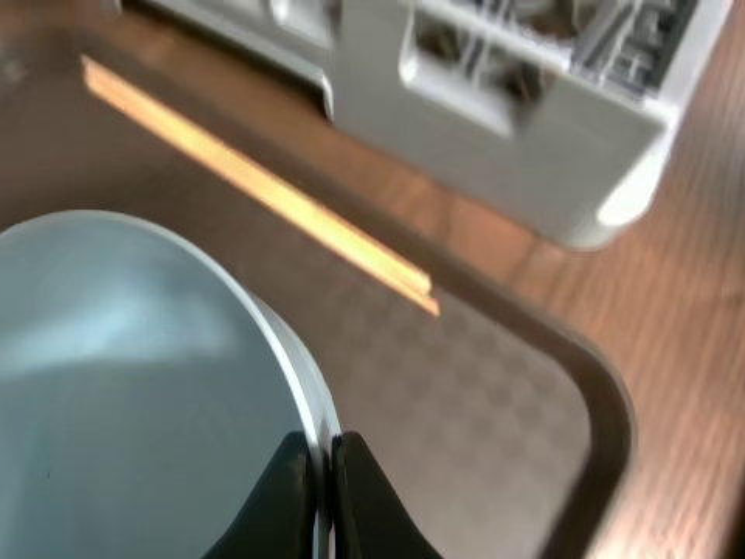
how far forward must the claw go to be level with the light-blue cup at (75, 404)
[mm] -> 44 millimetres.
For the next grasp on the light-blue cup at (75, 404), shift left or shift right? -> Left.
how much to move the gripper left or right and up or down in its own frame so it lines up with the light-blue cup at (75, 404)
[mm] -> 72 millimetres left, 24 millimetres down.
